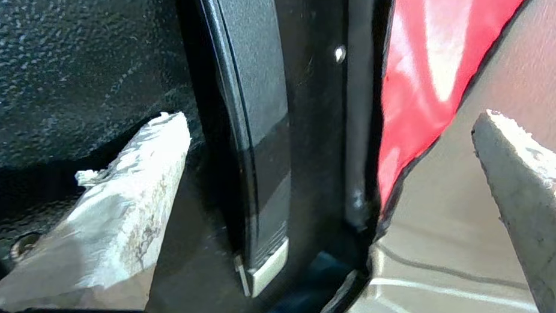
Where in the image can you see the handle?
[248, 111]

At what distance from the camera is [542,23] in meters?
0.311

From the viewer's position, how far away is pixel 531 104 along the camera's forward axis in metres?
0.351

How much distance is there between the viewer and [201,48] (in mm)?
123

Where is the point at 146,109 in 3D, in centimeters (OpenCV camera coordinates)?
(-3.9, -1.4, 11.8)

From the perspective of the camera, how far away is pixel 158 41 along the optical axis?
11.4cm

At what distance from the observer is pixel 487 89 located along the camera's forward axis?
372 mm

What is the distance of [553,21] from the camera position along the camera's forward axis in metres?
0.305

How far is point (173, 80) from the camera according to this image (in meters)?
0.121

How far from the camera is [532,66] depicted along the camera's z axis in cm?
33.4
